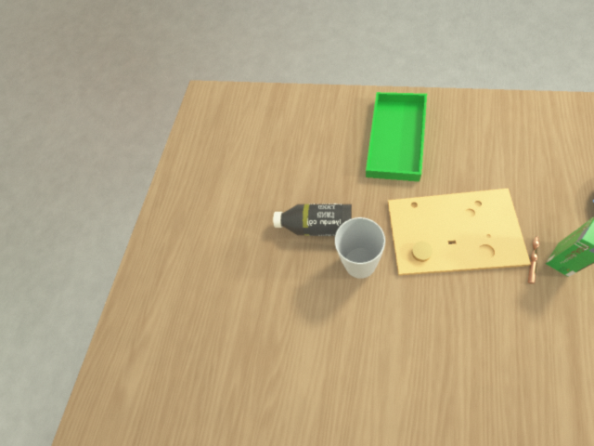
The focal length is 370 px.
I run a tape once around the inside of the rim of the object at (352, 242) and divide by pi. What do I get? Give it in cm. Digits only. 7
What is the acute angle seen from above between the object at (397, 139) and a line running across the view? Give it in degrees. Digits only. 79
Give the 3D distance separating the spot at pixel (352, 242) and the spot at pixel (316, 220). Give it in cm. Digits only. 7
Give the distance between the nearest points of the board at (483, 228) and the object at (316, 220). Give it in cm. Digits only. 7
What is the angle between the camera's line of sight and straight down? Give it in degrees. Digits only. 25
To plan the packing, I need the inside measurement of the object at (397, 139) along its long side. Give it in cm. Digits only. 18
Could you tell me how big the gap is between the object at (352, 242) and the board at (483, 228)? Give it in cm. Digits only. 3
